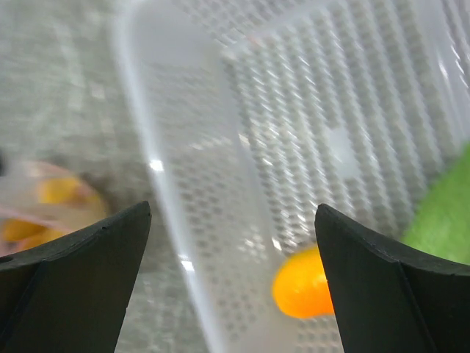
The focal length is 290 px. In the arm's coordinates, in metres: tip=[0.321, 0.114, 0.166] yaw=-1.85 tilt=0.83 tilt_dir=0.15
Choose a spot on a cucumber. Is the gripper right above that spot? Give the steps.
Cucumber: pixel (440, 212)
Where the gripper would land: (301, 174)
Offset right in the image: about 0.112 m
Offset up in the image: about -0.018 m
Image right, in the arm's axes = (cos(yaw), sin(yaw)) = (cos(-1.85), sin(-1.85)) = (-0.276, -0.961)
Image up, in the arm's axes = (-sin(yaw), cos(yaw)) = (0.961, -0.276)
Move = offset right * image right + offset up * image up = 0.112 * (-0.276, -0.961) + (-0.018) * (0.961, -0.276) = (-0.048, -0.103) m
Target = tip + move = (0.321, 0.114) + (-0.048, -0.103) = (0.273, 0.011) m
Distance to move = sqrt((-0.048)^2 + (-0.103)^2) = 0.114 m
Lined up (within 0.02 m)? 0.114 >= 0.02, so no
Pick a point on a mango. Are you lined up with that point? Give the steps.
Mango: pixel (301, 284)
Where the gripper would land: (301, 174)
Offset right in the image: about 0.014 m
Offset up in the image: about -0.089 m
Image right, in the arm's axes = (cos(yaw), sin(yaw)) = (cos(-1.85), sin(-1.85)) = (-0.276, -0.961)
Image up, in the arm's axes = (-sin(yaw), cos(yaw)) = (0.961, -0.276)
Move = offset right * image right + offset up * image up = 0.014 * (-0.276, -0.961) + (-0.089) * (0.961, -0.276) = (-0.089, 0.011) m
Target = tip + move = (0.321, 0.114) + (-0.089, 0.011) = (0.232, 0.125) m
Distance to move = sqrt((-0.089)^2 + 0.011^2) = 0.090 m
Lined up (within 0.02 m)? 0.090 >= 0.02, so no
